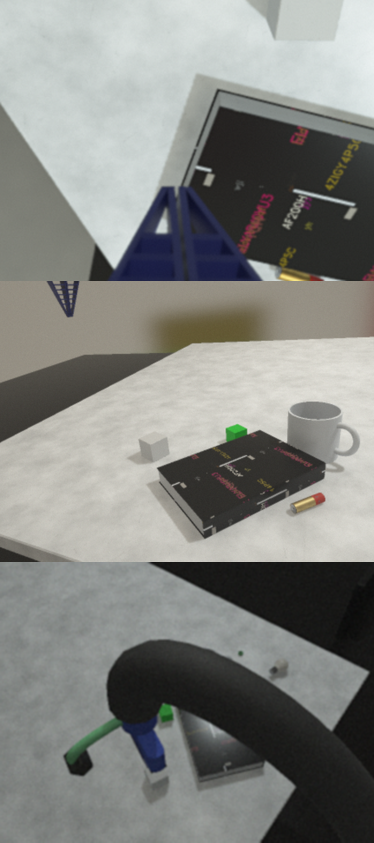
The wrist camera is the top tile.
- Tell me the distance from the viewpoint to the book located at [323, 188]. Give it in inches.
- about 17 inches
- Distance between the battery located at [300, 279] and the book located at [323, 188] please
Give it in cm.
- about 13 centimeters
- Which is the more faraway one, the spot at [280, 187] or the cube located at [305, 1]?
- the spot at [280, 187]
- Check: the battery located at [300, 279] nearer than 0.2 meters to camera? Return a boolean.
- false
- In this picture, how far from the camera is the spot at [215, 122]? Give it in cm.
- about 40 centimeters
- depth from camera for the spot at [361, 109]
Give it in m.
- about 0.43 meters
